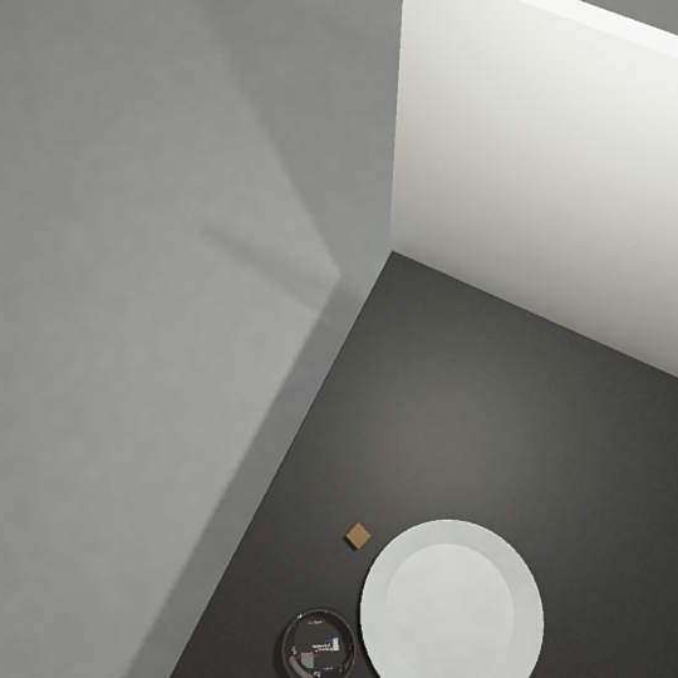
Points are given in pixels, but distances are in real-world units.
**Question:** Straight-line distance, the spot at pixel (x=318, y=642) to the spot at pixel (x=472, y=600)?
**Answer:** 243 mm

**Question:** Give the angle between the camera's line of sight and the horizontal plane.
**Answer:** 74 deg

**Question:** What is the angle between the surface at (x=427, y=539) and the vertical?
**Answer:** 54 deg

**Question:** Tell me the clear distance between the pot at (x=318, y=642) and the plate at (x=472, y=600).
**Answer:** 11 mm

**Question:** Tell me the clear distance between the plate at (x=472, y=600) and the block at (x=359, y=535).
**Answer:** 28 mm

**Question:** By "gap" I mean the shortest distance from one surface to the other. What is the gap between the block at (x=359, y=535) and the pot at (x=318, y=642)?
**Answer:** 92 mm

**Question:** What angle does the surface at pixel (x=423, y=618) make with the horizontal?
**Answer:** 0 deg

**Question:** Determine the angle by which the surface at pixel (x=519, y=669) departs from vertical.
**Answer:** 53 deg

